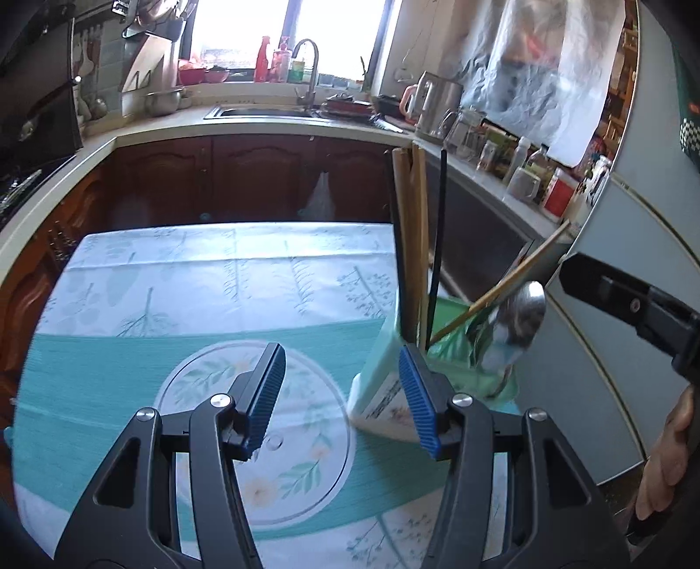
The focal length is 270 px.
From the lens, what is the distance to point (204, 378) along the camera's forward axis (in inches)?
9.22

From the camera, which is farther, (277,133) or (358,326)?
(277,133)

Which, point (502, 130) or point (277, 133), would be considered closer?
point (277, 133)

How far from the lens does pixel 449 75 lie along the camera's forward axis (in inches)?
39.61

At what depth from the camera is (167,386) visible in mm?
214

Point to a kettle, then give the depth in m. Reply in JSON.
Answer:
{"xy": [432, 102], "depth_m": 0.876}

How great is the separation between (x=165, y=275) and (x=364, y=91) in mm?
1422

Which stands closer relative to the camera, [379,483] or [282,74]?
[379,483]

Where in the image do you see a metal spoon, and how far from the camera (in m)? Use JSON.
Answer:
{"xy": [520, 315], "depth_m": 0.108}

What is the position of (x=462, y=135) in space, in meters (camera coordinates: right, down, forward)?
(0.443, -0.523, 0.833)

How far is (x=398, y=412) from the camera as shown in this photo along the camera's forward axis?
0.192 metres

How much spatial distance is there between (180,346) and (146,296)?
10.2 centimetres

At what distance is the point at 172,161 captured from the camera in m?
0.670

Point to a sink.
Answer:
[262, 111]

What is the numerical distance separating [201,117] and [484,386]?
3.397ft

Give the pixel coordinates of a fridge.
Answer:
(613, 350)

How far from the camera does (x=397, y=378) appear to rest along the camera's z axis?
165 millimetres

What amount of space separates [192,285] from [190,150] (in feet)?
1.984

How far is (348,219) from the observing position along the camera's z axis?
1.055m

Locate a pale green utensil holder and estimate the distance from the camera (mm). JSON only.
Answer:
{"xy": [379, 367], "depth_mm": 175}

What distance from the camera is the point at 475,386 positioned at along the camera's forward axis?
150mm

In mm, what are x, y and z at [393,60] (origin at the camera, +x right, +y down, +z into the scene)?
(270, -1156, 1087)
